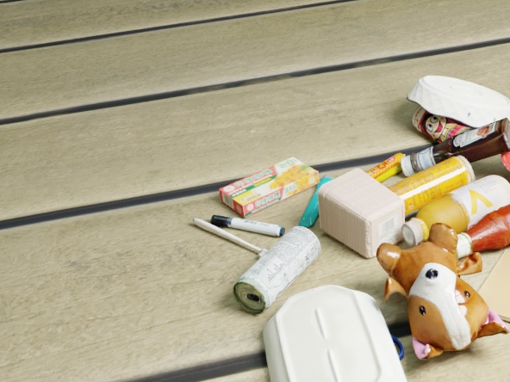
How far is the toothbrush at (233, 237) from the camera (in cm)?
123.8
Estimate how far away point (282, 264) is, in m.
1.102
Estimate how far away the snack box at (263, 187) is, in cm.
135.1
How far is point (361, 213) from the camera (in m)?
1.164
